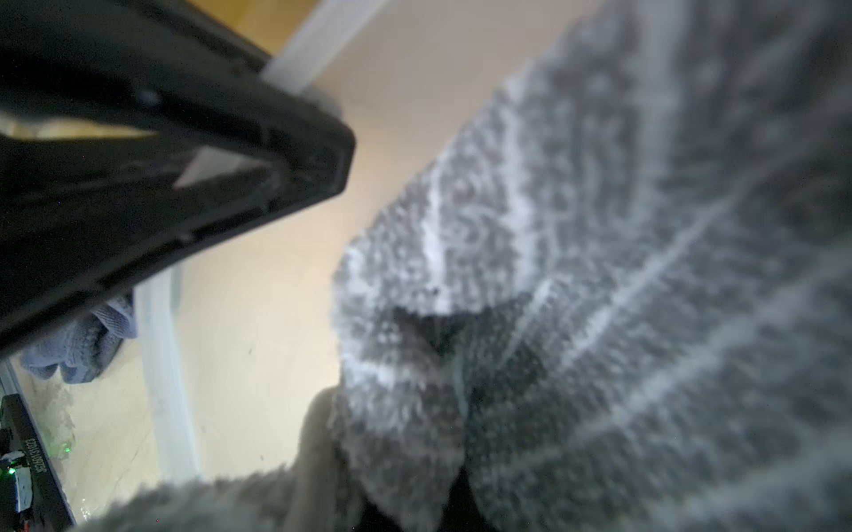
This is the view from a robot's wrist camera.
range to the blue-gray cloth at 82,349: 19.7 cm
